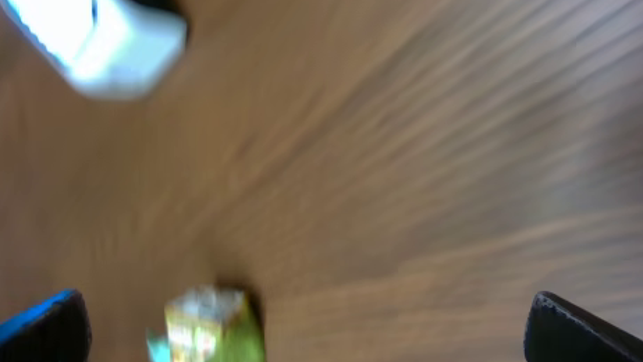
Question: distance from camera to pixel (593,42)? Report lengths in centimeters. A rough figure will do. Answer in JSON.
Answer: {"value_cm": 20}

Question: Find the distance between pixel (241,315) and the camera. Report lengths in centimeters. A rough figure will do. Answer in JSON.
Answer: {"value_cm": 34}

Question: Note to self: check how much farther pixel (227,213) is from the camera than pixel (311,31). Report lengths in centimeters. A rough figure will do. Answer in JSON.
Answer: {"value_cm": 8}

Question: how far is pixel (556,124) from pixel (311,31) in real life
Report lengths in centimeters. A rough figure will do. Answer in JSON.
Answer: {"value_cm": 15}

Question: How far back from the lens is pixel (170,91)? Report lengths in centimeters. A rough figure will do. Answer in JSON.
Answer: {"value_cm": 36}

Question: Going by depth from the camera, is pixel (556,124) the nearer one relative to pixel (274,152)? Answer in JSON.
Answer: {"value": true}

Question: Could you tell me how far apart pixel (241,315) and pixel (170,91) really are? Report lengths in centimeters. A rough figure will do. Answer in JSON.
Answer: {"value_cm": 19}

